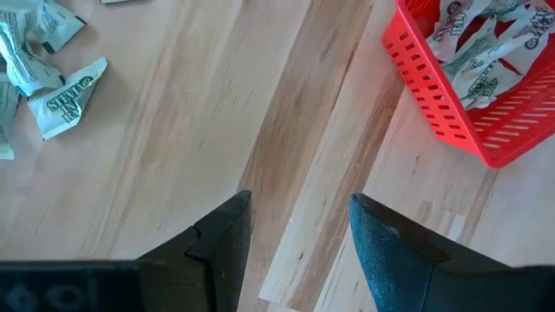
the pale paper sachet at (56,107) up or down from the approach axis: up
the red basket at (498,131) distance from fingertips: 157 mm
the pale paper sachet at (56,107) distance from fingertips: 184 mm
